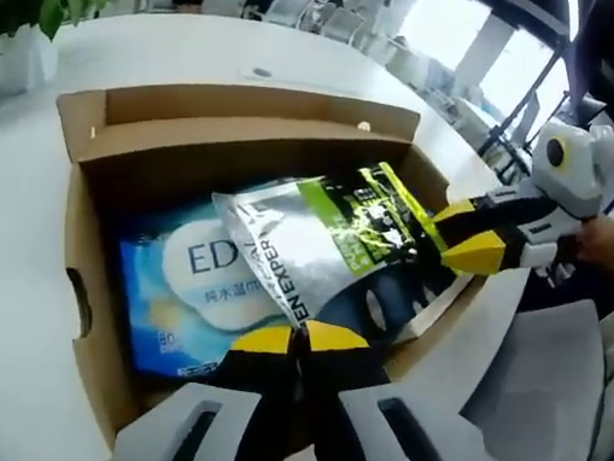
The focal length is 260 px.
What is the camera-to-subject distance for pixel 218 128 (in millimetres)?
213

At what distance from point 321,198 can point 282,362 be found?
11.1cm

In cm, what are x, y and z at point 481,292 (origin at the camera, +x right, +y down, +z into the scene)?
(25.0, 9.4, 29.6)

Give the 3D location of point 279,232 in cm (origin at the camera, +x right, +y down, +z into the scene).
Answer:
(-1.6, 0.1, 14.3)

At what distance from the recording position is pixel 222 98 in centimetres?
25.2

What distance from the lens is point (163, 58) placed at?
0.341 m

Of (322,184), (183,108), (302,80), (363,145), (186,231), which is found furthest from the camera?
(302,80)

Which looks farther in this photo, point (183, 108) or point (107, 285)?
point (183, 108)

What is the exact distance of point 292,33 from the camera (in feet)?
2.489

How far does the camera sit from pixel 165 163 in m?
0.125

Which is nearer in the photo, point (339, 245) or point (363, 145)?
point (339, 245)

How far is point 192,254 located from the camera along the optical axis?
0.471ft

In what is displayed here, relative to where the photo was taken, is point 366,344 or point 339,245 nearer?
point 366,344

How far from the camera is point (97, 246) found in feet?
0.340

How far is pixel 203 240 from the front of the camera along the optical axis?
149mm

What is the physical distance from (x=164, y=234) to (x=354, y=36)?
11.903ft

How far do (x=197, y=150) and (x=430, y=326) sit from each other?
18.3 centimetres

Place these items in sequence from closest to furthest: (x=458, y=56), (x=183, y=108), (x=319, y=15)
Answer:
1. (x=183, y=108)
2. (x=319, y=15)
3. (x=458, y=56)

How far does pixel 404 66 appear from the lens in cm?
374.7

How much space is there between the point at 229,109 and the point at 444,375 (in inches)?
14.78

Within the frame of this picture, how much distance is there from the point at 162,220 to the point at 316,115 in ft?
0.885

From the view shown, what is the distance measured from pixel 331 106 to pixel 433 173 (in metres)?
0.184

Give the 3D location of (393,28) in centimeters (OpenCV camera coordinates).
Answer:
(177.9, -394.7, 365.6)
